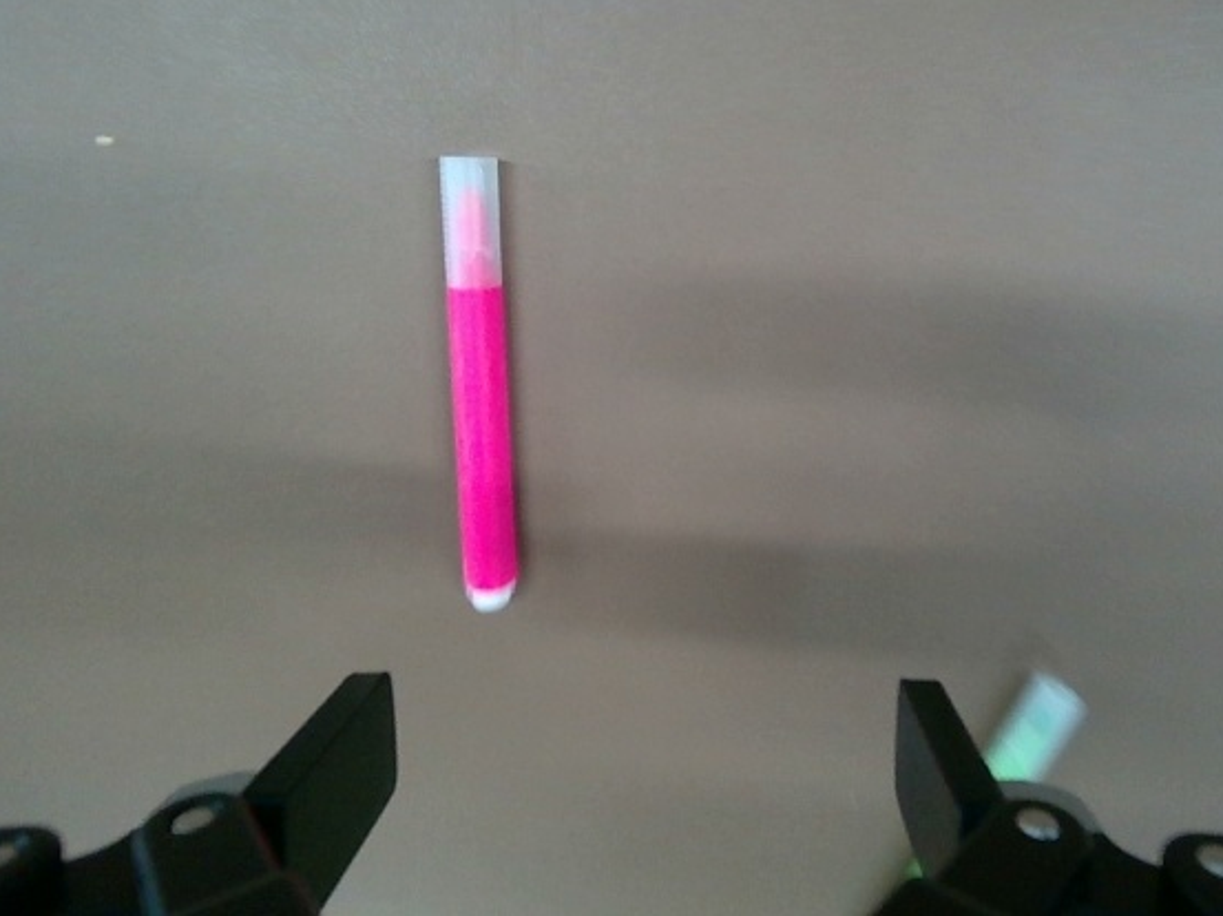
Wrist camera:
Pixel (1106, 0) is 0.00 metres above the table.
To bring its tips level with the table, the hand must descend 0.10 metres.
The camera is 0.25 metres above the table.
